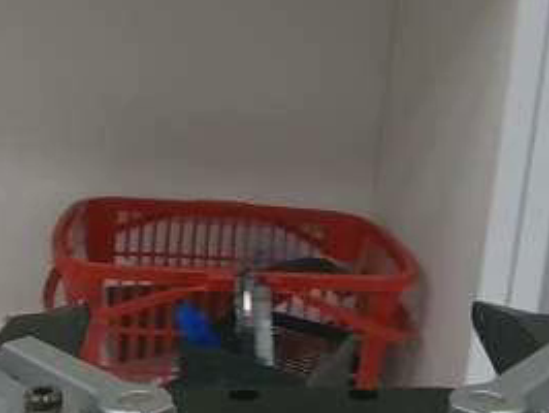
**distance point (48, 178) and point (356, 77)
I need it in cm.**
About 26.3 cm

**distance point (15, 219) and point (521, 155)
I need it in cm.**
About 40.1 cm

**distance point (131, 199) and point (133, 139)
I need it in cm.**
About 4.8 cm

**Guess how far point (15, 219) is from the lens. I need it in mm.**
About 647 mm

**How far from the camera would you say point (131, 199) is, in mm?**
About 644 mm

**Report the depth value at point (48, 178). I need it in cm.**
About 64.2 cm

